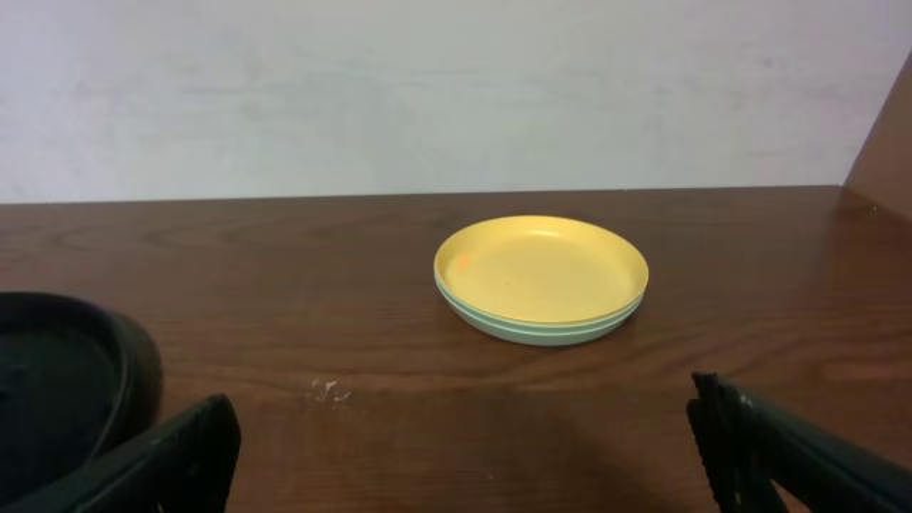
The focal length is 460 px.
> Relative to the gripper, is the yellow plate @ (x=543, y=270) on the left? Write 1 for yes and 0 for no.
0
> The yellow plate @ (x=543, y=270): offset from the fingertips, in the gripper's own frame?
8.6 cm to the right, then 12.7 cm down, then 32.7 cm forward
